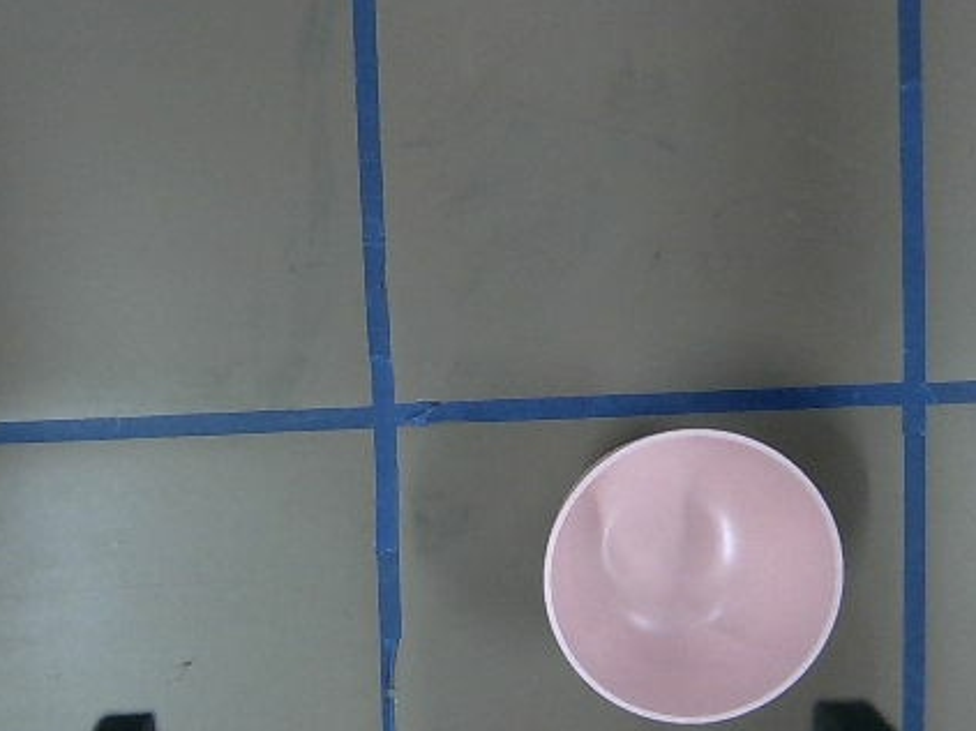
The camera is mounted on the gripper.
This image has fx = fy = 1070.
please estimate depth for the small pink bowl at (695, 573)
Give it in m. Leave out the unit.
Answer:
0.476
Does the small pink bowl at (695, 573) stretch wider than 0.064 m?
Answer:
yes
